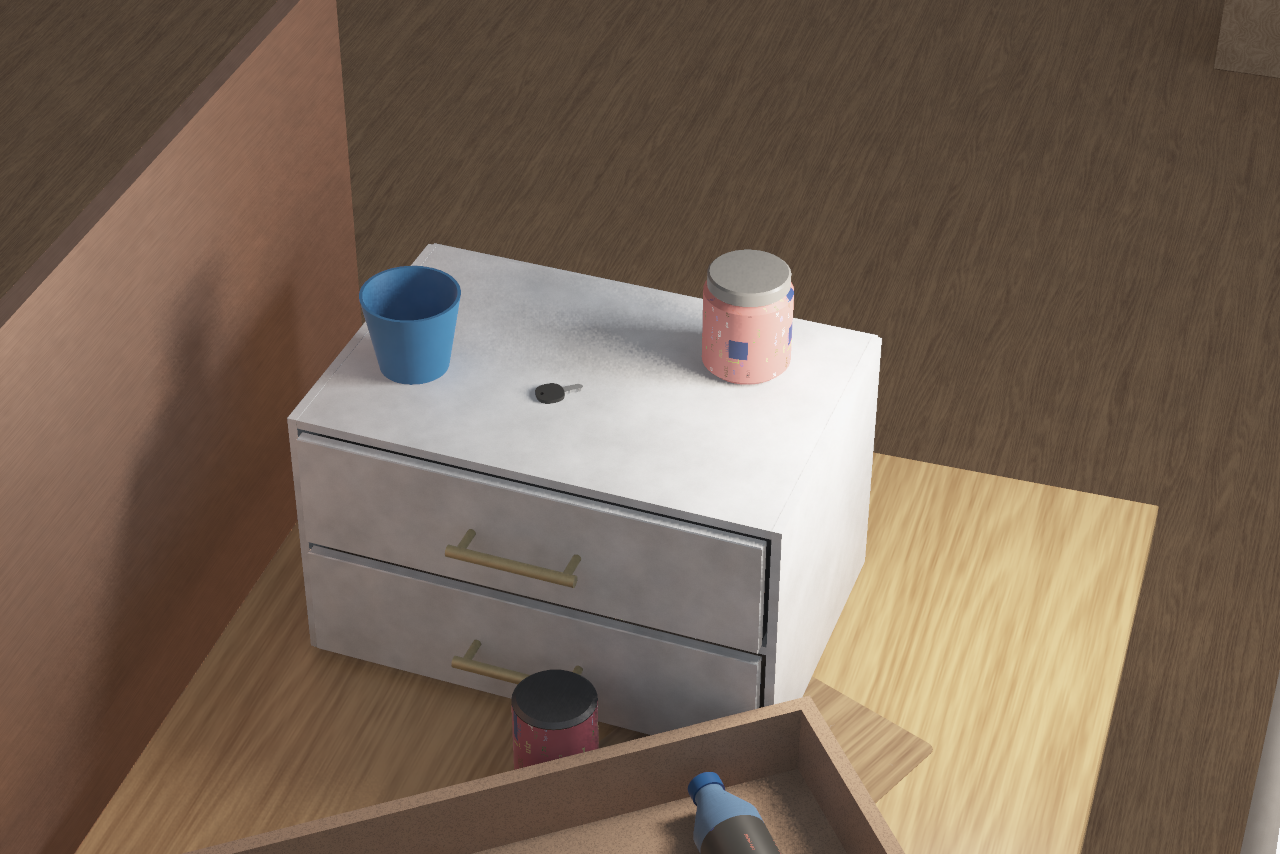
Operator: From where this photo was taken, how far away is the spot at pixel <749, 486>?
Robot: 6.8 ft
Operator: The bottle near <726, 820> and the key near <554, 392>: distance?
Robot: 1.3 ft
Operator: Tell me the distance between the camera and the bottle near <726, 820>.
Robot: 6.7 ft
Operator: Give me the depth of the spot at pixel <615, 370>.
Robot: 7.3 ft
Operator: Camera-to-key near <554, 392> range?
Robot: 7.2 ft
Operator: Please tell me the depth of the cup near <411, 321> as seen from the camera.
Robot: 7.0 ft
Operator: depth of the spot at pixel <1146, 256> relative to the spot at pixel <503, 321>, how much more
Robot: 6.2 ft
